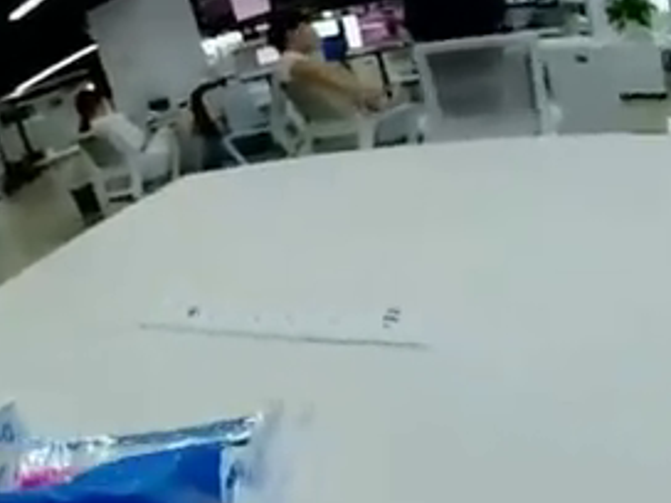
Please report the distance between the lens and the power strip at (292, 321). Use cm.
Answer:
~43 cm
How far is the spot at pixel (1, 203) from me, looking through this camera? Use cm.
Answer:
~477 cm
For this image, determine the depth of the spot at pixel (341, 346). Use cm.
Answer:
~38 cm
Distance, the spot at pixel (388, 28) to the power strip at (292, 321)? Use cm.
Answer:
~315 cm
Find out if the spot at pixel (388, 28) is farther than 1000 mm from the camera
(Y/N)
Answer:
Y
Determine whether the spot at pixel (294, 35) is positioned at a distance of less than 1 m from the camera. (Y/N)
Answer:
N
